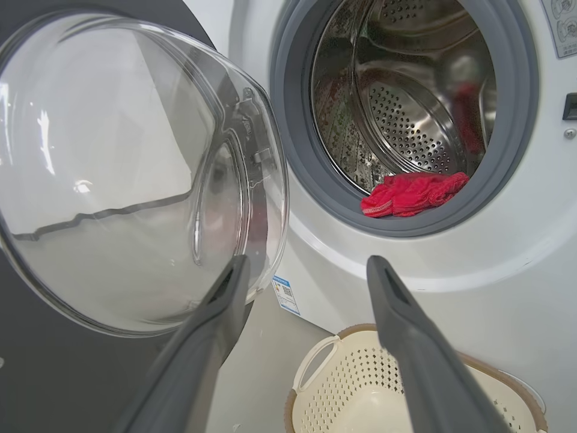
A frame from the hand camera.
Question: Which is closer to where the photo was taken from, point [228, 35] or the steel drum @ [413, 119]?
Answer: point [228, 35]

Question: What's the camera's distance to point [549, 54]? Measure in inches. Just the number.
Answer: 9.0

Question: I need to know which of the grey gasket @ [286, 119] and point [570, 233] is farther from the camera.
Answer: grey gasket @ [286, 119]

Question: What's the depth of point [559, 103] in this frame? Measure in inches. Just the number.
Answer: 9.3

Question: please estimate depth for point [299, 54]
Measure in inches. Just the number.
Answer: 16.9

